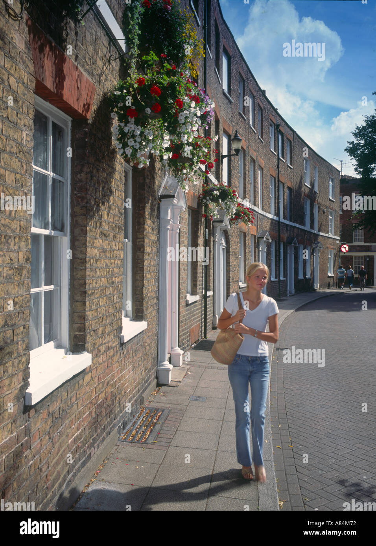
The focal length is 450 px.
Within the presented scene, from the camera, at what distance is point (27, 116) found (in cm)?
273

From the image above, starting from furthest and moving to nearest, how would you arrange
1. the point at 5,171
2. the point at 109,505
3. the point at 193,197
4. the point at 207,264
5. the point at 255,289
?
the point at 207,264 > the point at 193,197 > the point at 255,289 > the point at 109,505 > the point at 5,171

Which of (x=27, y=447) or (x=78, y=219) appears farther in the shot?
(x=78, y=219)

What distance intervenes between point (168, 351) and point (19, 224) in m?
5.56

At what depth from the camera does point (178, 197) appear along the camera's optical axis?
721 cm

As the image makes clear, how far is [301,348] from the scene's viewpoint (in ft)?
34.7

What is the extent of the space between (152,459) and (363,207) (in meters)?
29.5

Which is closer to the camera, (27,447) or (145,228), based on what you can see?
(27,447)

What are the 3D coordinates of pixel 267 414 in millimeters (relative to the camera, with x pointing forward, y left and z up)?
(5793, -1028, -1825)

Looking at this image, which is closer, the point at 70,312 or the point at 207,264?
the point at 70,312

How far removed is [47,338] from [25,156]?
148cm

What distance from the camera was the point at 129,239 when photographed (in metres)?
5.77

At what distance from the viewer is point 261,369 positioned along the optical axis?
3.95 m

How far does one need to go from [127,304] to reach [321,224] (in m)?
31.9

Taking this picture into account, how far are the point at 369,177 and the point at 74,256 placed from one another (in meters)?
29.4

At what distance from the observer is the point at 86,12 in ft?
11.7

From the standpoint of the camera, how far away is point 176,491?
362cm

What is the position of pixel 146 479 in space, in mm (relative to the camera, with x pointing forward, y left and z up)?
(3834, 354, -1766)

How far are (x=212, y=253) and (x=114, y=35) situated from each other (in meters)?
8.19

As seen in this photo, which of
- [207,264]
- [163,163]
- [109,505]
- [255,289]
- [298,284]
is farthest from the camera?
[298,284]

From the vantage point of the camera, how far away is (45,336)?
138 inches

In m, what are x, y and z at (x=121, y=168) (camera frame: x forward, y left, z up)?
(4.80, 0.71, 1.12)

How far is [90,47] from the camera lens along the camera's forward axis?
3.90 meters
